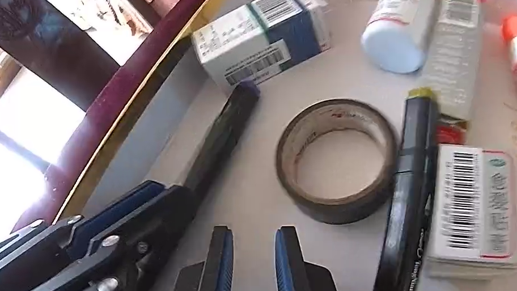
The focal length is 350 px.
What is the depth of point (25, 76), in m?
2.29
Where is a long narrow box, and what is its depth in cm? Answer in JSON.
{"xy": [453, 51], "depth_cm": 14.3}
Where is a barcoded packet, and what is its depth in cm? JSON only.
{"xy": [476, 210], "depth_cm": 10.2}
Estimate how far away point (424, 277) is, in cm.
12.8
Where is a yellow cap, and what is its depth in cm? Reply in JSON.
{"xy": [421, 104], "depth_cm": 12.8}
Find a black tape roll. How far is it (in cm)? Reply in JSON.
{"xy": [326, 210], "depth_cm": 14.6}
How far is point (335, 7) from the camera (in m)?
0.22
